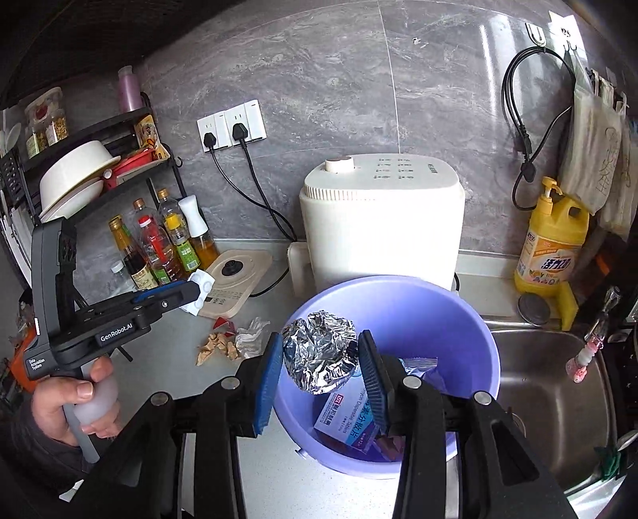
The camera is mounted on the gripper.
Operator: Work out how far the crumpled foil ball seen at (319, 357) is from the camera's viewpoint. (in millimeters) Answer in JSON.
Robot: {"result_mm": 116}
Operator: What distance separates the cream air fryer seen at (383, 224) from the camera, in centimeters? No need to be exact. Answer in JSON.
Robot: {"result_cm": 23}
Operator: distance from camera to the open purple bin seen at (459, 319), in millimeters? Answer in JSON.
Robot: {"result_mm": 208}
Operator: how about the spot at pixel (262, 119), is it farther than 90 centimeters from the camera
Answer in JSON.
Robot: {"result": false}
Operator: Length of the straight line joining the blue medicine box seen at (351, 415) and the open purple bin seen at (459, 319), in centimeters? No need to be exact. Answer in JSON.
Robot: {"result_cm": 15}
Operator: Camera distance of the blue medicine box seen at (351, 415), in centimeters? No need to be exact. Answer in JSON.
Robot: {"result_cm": 22}
